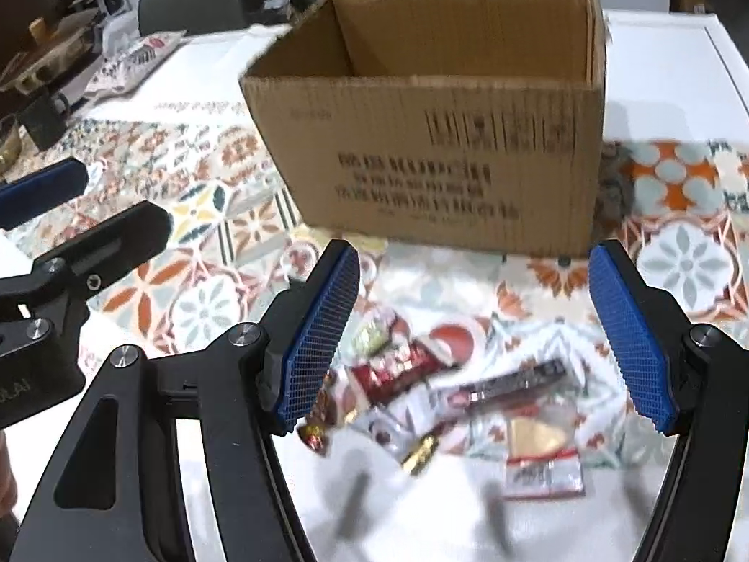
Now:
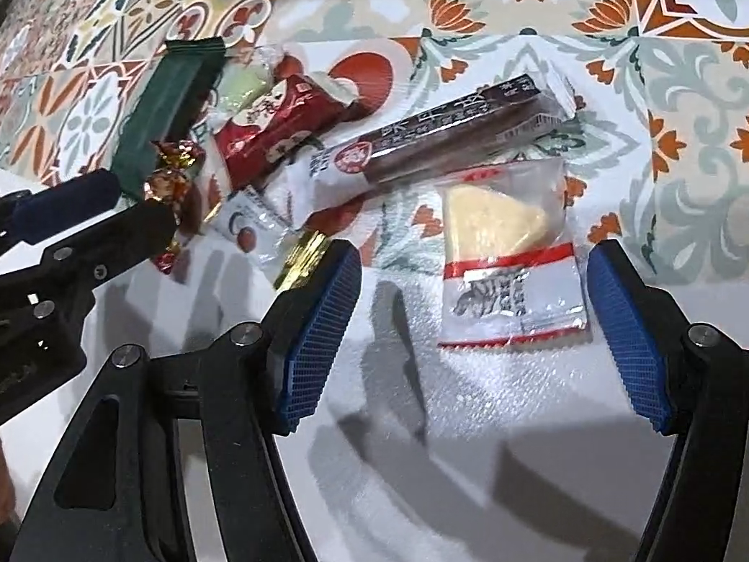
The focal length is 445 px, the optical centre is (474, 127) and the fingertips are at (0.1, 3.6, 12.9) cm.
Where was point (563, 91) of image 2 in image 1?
[578, 365]
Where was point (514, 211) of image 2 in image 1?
[546, 431]
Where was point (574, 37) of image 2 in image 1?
[587, 325]
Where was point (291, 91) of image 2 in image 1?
[413, 352]
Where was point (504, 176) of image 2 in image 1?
[541, 411]
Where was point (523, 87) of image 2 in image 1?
[558, 368]
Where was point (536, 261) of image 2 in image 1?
[557, 457]
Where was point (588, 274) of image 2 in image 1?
[585, 464]
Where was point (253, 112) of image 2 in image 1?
[387, 362]
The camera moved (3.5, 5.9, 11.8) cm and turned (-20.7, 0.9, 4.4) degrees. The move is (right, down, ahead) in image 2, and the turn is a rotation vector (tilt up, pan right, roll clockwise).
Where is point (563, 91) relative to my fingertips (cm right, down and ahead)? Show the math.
In image 1: (578, 365)
Lens distortion: too large to triangulate
Estimated depth ≈ 14.9 cm
Right of the camera = (x - centre x) × depth / focal length = (563 - 474) × 14.9 / 445 = 3.0 cm
Down from the camera = (y - centre y) × depth / focal length = (91 - 127) × 14.9 / 445 = -1.2 cm
From the fingertips = (right, down, depth) - fingertips = (3.0, -1.2, 14.9) - (0.1, 3.6, 12.9) = (2.9, -4.8, 2.0) cm
Between the fingers? no
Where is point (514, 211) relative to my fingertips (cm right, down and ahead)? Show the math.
In image 1: (546, 431)
Lens distortion: too large to triangulate
Estimated depth ≈ 13.1 cm
Right of the camera = (x - centre x) × depth / focal length = (514 - 474) × 13.1 / 445 = 1.2 cm
Down from the camera = (y - centre y) × depth / focal length = (211 - 127) × 13.1 / 445 = 2.5 cm
From the fingertips = (right, down, depth) - fingertips = (1.2, 2.5, 13.1) - (0.1, 3.6, 12.9) = (1.1, -1.1, 0.2) cm
Between the fingers? maybe
